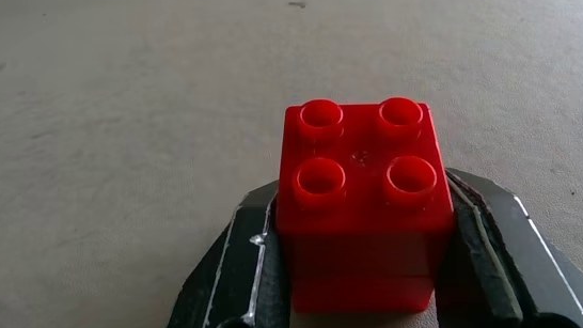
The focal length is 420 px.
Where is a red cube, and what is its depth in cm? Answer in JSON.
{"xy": [365, 216], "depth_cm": 7.1}
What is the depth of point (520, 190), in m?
0.12
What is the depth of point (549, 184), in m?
0.12
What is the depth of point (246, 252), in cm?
6.5
